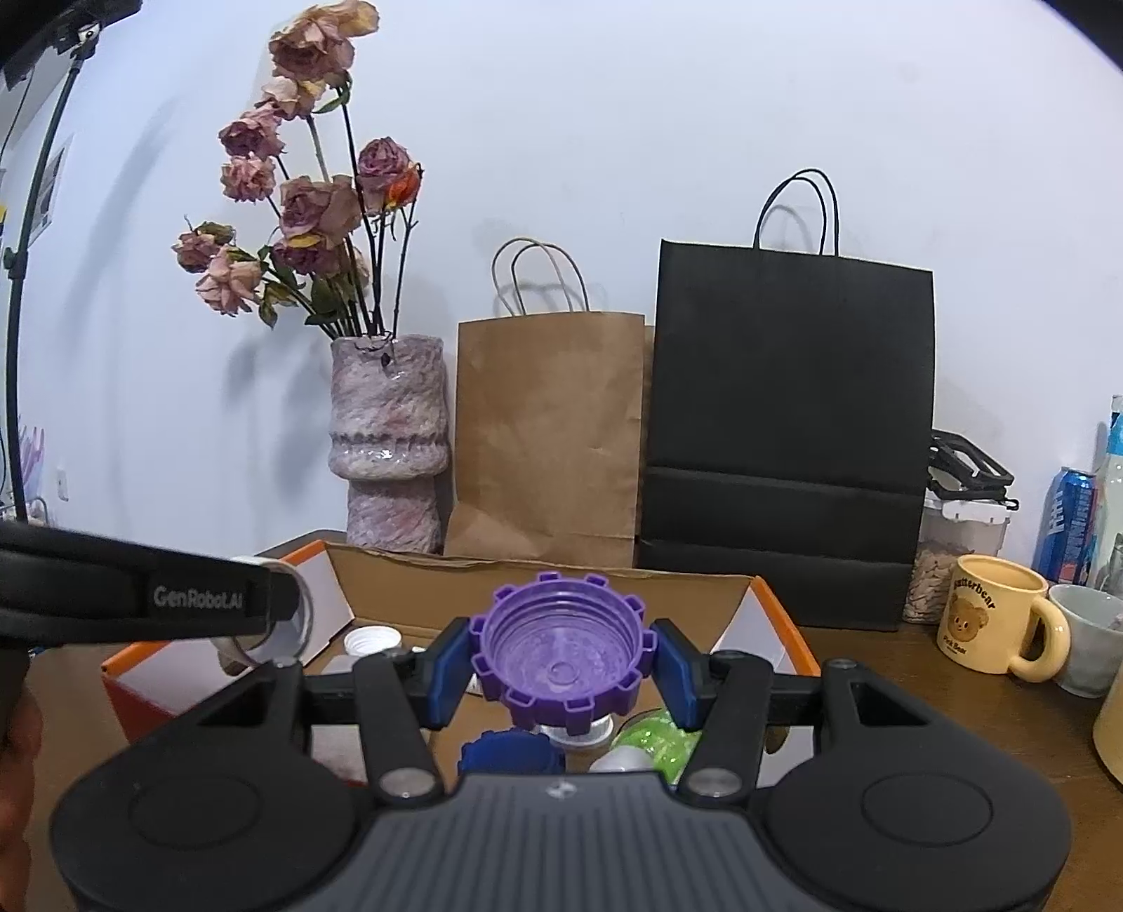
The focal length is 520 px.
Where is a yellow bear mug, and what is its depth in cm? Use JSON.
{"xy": [996, 606], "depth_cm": 30.4}
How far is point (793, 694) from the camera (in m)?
0.091
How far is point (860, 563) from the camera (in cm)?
40.4
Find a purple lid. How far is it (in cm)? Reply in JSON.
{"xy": [563, 650], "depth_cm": 14.4}
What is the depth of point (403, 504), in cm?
53.7
